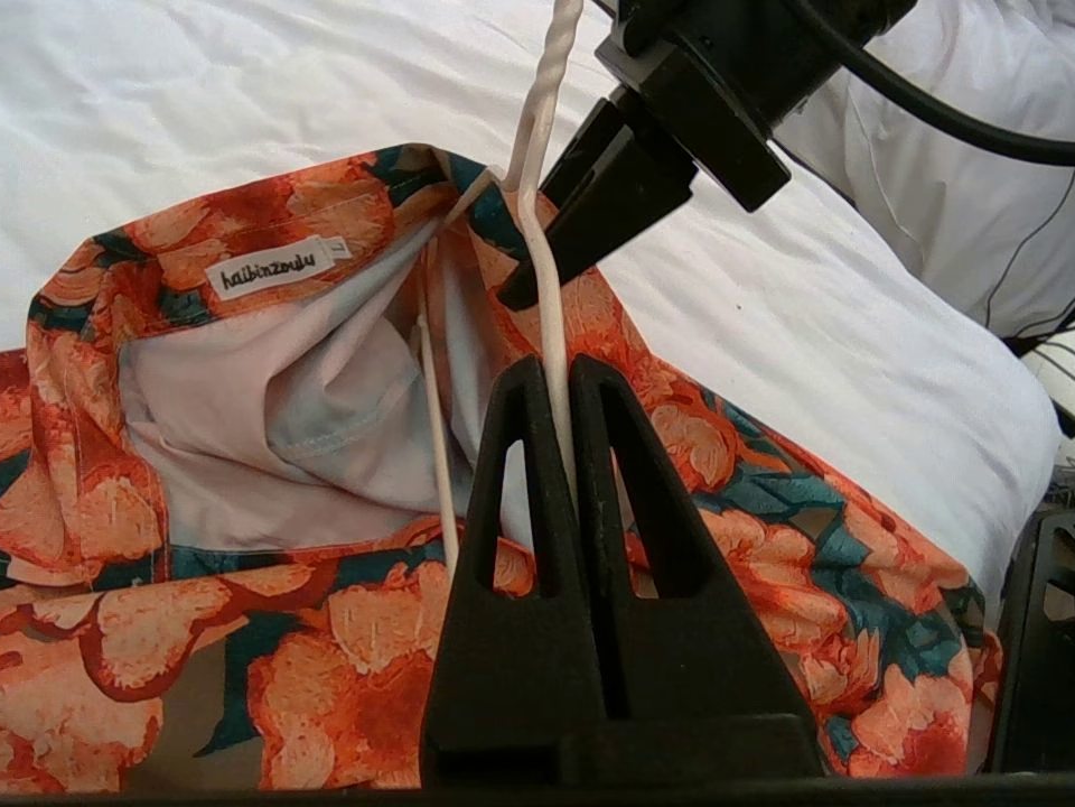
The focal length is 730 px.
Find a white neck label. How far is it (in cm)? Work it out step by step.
Position in the image: (268, 270)
Edge pixels: (210, 284), (347, 248)
Apparent size = √((347 - 210)² + (284 - 248)²) = 142 px
Physical size ≈ 5.6 cm
Depth = focal length · physical size / apparent size = 730 · 5.6 / 142 = 28.8 cm
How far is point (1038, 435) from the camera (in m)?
0.57
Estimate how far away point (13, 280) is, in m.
0.33
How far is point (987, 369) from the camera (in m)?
0.58
